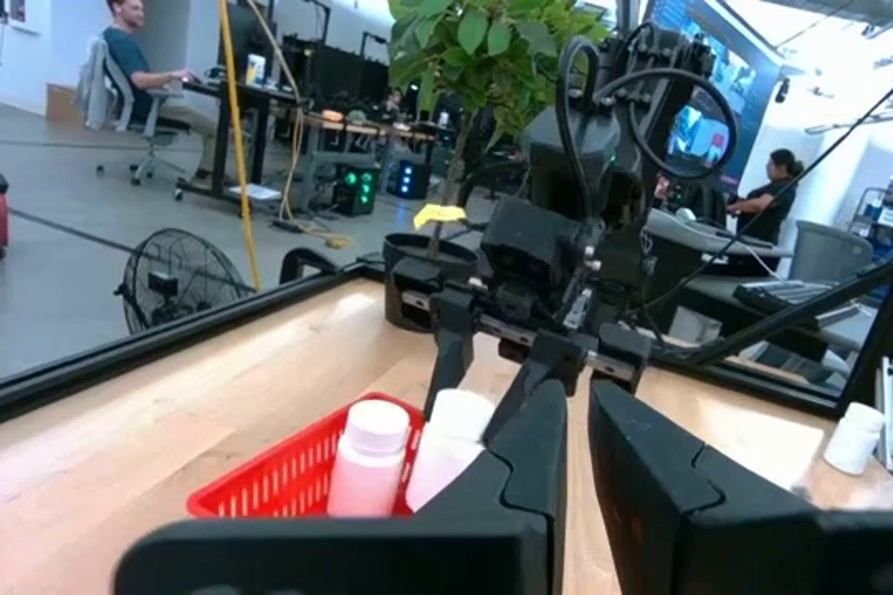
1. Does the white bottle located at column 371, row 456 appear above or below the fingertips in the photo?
below
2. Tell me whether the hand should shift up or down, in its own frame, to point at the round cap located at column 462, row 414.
down
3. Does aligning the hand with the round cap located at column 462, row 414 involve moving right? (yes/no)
no
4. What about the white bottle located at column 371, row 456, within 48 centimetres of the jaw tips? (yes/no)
yes
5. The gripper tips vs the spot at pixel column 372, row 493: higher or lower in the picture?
higher
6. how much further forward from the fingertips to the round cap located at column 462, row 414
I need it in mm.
177 millimetres
